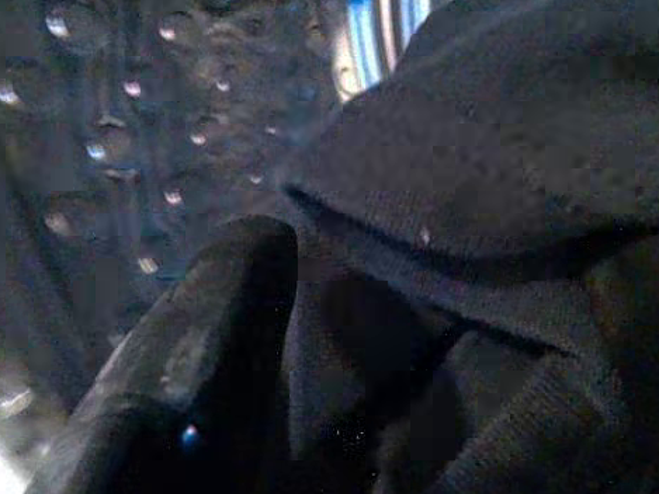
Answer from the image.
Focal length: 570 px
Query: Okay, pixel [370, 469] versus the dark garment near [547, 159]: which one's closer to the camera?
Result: the dark garment near [547, 159]
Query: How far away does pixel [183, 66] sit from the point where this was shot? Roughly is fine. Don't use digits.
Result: thirty-three centimetres
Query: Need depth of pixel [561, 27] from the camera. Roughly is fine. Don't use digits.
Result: nine centimetres
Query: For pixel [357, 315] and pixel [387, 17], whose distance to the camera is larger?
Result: pixel [387, 17]
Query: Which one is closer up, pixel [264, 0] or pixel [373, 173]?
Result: pixel [373, 173]
